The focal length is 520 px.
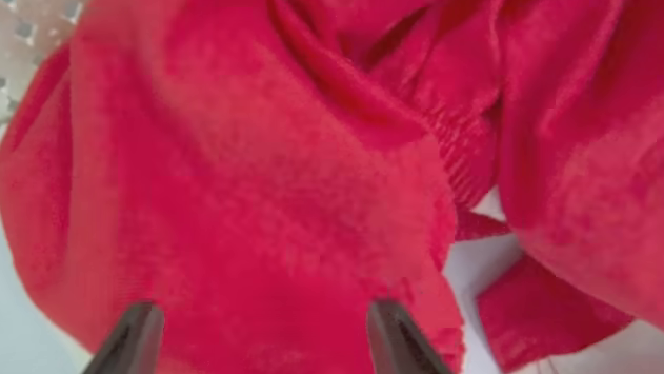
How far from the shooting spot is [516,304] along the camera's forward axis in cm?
17.2

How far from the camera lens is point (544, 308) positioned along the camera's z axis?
0.169 meters

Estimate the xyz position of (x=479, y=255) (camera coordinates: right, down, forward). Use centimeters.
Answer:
(4.9, 2.3, 17.8)

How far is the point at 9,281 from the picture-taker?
0.454 ft

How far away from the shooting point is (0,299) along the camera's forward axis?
0.136 metres

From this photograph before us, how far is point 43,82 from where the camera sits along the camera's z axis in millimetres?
140

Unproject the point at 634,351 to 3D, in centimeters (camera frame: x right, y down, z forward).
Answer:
(8.7, 4.8, 15.5)

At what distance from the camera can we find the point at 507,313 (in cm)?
17.2

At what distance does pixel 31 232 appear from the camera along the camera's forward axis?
12.8cm

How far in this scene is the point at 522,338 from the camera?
0.553 feet

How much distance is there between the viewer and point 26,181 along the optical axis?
0.428ft
